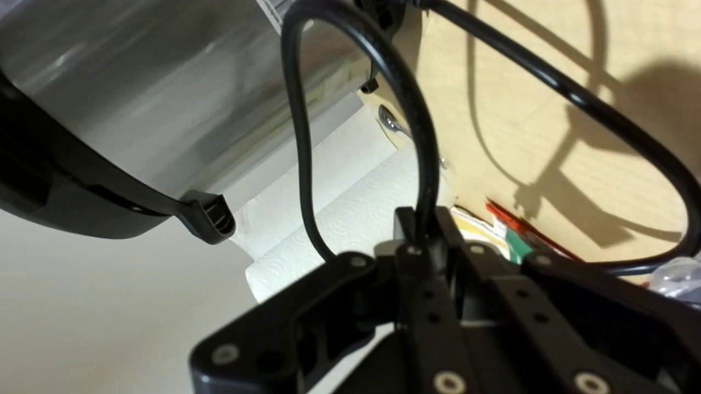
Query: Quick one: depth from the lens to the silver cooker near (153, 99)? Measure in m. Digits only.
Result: 0.214
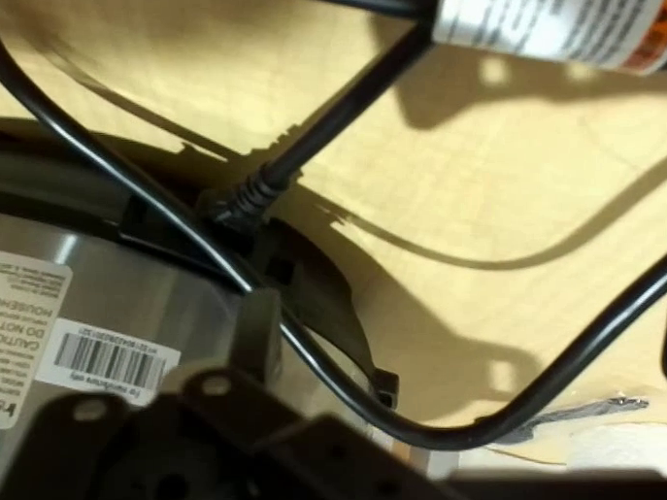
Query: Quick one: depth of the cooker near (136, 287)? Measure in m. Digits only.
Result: 0.236
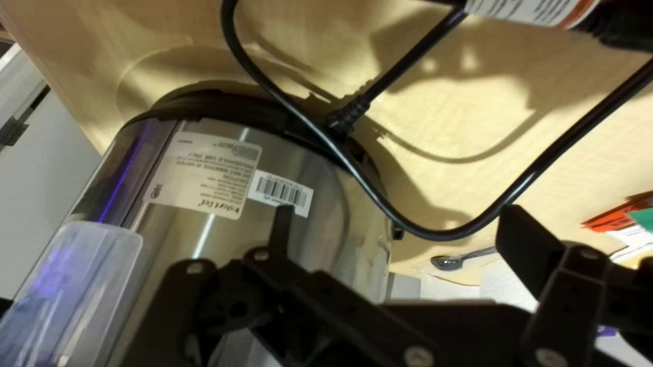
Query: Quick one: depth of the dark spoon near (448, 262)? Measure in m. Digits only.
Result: 0.476
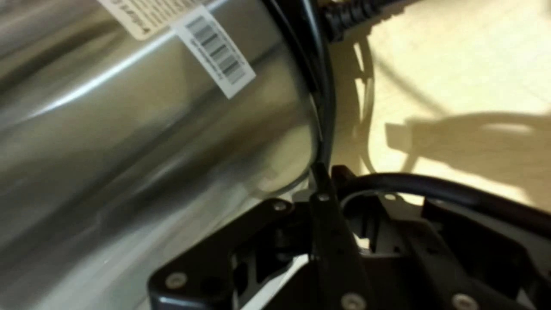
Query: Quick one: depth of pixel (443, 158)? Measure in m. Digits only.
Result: 0.211
